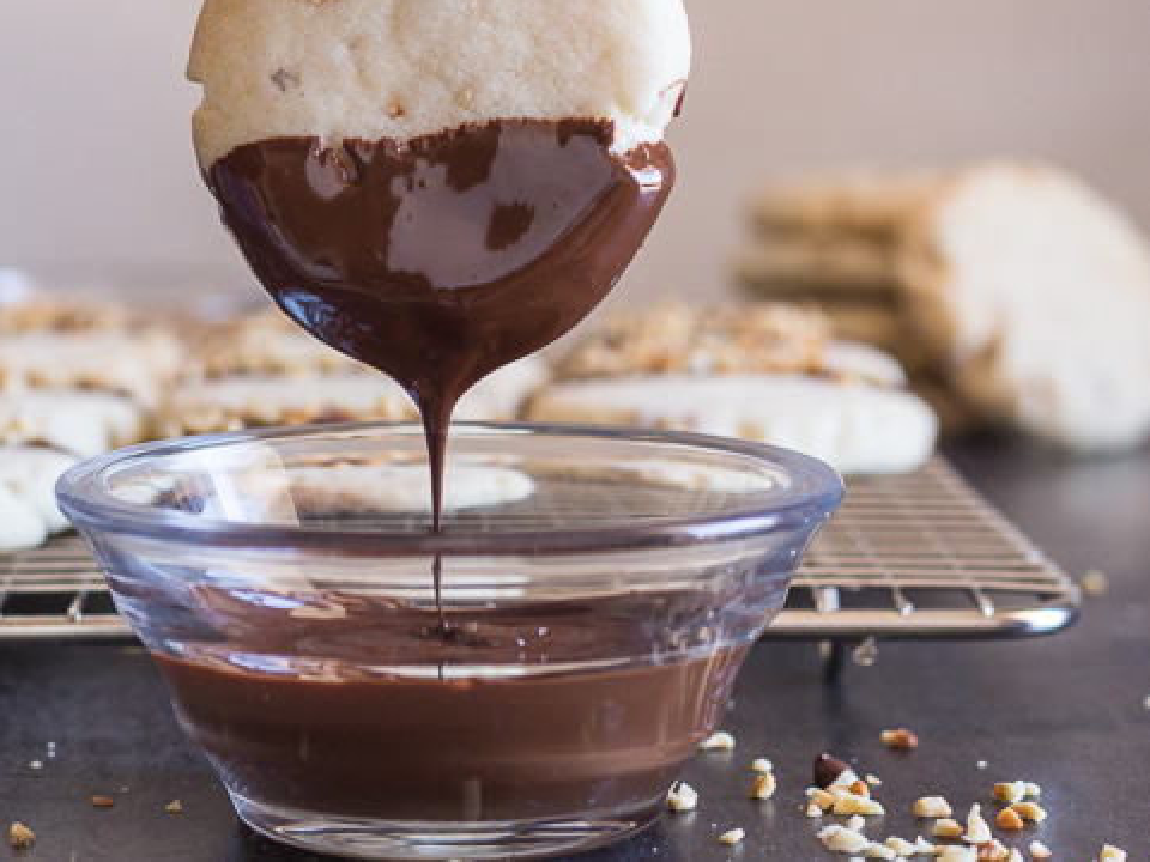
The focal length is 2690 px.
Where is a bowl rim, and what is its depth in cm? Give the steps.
Location: (595, 537)
Edge pixels: (56, 494), (839, 494)
Span in the image = 839 - 56 = 783 px
Actual span ≈ 10.3 cm
Distance = focal length * actual span / span in the image = 2690 * 10.3 / 783 = 35.4 cm
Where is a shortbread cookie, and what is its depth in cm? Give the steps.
Location: (434, 17)
Edge pixels: (195, 32), (684, 13)
Span in the image = sqrt((684 - 195)^2 + (32 - 13)^2) = 489 px
Actual span ≈ 6.6 cm
Distance = focal length * actual span / span in the image = 2690 * 6.6 / 489 = 36.3 cm
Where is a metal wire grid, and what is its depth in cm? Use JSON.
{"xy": [63, 592], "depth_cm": 46.5}
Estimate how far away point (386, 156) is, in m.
0.362
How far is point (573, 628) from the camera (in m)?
0.354
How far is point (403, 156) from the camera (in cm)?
36.2
